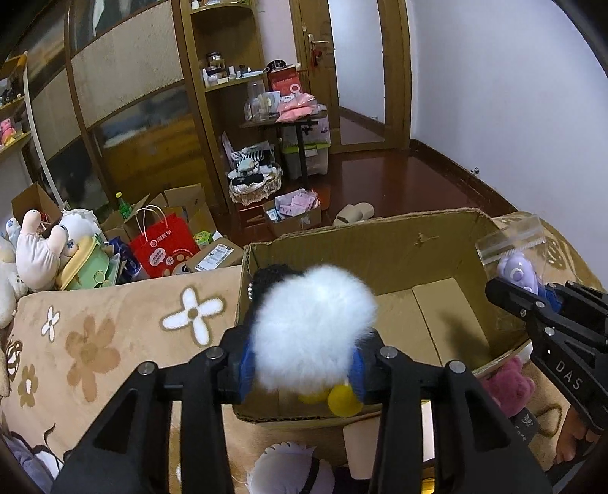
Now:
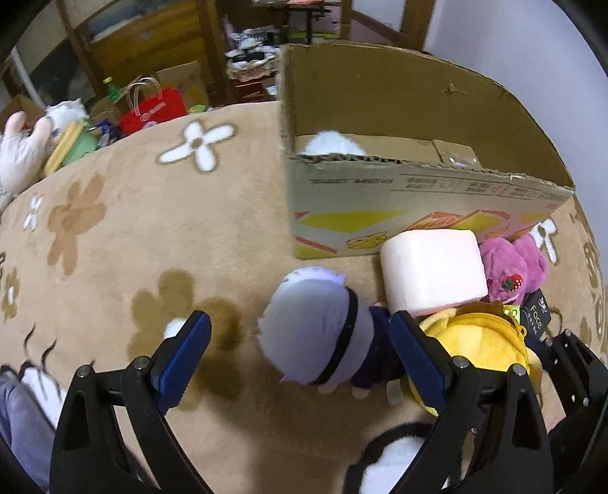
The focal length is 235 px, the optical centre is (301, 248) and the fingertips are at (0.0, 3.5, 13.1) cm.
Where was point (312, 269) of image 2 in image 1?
[286, 445]
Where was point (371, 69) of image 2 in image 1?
[334, 250]
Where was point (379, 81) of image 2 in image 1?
[345, 258]
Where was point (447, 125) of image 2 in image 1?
[424, 268]
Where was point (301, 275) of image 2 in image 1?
[276, 450]
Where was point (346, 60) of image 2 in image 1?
[308, 246]
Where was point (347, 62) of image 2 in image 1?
[309, 248]
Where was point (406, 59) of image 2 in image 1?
[371, 228]
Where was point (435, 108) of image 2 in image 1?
[408, 262]
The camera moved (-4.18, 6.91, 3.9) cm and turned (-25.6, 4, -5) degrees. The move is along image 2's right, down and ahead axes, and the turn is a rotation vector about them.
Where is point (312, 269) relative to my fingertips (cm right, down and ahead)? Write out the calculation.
Same point in image 1: (286, 445)
Lens distortion: too large to triangulate
Depth ≈ 15.7 cm
Right of the camera = (x - centre x) · depth / focal length = (312 - 301) · 15.7 / 235 = 0.7 cm
Down from the camera = (y - centre y) · depth / focal length = (269 - 248) · 15.7 / 235 = 1.4 cm
From the fingertips = (right, down, depth) - fingertips = (0.7, 1.4, 15.7) - (0.0, 3.5, 13.1) = (0.7, -2.1, 2.6) cm
Between the fingers? no
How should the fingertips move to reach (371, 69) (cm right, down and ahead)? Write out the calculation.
Same point in image 1: (334, 250)
Lens distortion: too large to triangulate
Depth ≈ 15.5 cm
Right of the camera ≈ 6.1 cm
Down from the camera ≈ -15.6 cm
From the fingertips = (right, down, depth) - fingertips = (6.1, -15.6, 15.5) - (0.0, 3.5, 13.1) = (6.1, -19.1, 2.4) cm
Between the fingers? no
